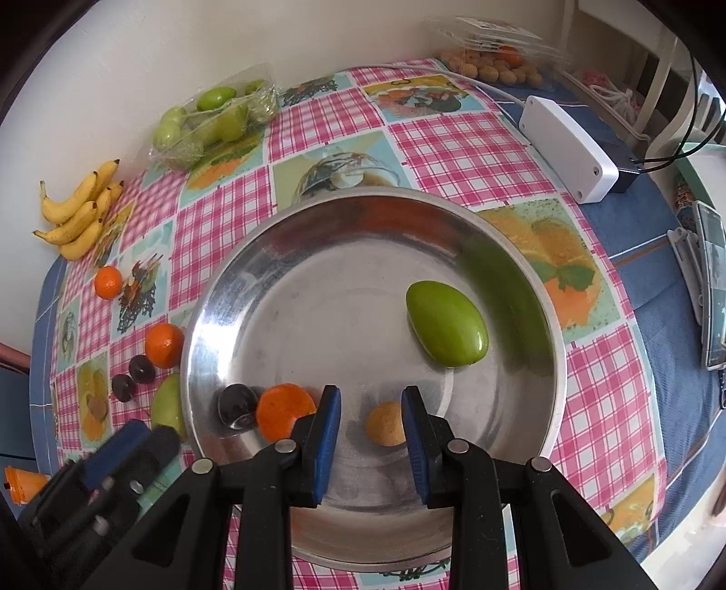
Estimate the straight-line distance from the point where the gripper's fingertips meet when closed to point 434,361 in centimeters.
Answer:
5.5

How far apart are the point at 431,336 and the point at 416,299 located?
0.075 feet

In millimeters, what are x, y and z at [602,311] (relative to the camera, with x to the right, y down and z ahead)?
(172, -7, 152)

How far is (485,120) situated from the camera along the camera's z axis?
0.217 m

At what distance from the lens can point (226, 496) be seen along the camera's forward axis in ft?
0.204

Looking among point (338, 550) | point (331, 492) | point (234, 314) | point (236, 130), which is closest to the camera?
point (338, 550)

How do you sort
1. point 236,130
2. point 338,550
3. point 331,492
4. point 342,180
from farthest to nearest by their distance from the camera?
point 236,130
point 342,180
point 331,492
point 338,550

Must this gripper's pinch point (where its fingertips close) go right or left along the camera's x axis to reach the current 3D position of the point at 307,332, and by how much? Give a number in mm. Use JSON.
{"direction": "left", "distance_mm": 41}

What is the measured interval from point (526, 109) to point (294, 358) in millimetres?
315

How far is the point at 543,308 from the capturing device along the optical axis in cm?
13.1

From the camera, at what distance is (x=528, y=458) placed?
11.7 cm

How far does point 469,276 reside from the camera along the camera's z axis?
17.0 centimetres

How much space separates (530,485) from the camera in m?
0.059

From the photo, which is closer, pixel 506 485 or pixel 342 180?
pixel 506 485

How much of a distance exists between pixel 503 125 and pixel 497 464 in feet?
0.995

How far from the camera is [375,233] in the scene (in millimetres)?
186

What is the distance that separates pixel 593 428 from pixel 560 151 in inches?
9.02

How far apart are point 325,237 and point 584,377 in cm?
20.4

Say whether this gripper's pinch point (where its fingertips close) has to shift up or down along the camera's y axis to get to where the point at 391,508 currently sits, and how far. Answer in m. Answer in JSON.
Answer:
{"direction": "down", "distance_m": 0.079}

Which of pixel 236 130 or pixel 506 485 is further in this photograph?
pixel 236 130

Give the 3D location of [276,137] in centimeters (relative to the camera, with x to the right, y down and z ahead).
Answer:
(-10.3, -20.5, 25.1)

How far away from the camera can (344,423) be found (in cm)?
16.4

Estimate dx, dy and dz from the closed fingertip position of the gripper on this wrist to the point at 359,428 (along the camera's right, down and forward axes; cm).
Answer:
(-0.6, 3.0, 3.2)

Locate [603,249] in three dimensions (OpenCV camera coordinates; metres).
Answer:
(0.194, -0.058, 0.164)

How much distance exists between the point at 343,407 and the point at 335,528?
0.079m

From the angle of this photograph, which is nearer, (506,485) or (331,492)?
(506,485)

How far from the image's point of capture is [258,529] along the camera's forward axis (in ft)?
0.151
